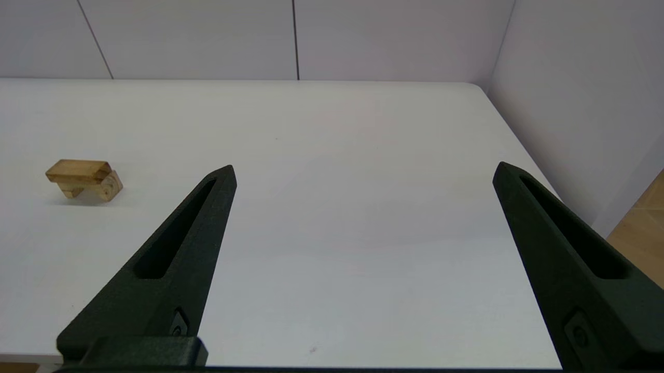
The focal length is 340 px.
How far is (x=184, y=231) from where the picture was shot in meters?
0.095

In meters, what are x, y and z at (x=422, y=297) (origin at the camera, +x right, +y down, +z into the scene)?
(0.083, 0.100, 0.308)

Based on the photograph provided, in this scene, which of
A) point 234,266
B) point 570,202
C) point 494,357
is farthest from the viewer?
point 570,202

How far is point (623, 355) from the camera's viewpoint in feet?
0.212

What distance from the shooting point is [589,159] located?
41.5 cm

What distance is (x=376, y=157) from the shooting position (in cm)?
48.3

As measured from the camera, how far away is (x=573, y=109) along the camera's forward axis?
447 mm

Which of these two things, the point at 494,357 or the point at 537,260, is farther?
the point at 494,357

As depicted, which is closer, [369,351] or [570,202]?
[369,351]

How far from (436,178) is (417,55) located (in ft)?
1.098

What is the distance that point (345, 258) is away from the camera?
0.344 m

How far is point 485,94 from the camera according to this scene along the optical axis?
0.645 metres

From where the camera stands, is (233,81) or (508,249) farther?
(233,81)

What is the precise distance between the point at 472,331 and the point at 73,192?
18.70 inches

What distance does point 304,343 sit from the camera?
0.276 metres

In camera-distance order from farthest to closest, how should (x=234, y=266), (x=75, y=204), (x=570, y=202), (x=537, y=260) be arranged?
(x=570, y=202)
(x=75, y=204)
(x=234, y=266)
(x=537, y=260)

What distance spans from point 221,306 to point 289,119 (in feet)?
1.155

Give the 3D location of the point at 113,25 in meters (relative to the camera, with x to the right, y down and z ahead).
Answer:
(-0.420, -0.315, 0.639)

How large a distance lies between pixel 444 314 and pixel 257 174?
0.287 meters

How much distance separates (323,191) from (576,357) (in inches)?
14.00

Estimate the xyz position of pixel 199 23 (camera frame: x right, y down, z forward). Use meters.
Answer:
(-0.251, -0.315, 0.631)

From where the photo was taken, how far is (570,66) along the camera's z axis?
453mm

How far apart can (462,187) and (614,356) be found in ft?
1.247
